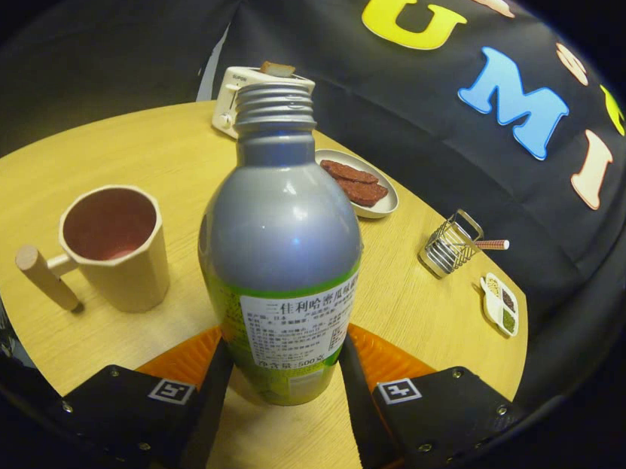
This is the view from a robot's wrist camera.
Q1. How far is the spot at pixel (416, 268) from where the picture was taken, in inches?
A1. 14.8

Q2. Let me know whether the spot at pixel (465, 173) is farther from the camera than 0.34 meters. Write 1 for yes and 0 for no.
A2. 1

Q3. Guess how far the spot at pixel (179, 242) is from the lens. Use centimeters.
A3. 26.6

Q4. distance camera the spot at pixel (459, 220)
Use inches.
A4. 24.7

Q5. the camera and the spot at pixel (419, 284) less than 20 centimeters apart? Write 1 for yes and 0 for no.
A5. 0

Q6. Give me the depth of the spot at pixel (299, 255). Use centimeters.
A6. 7.1

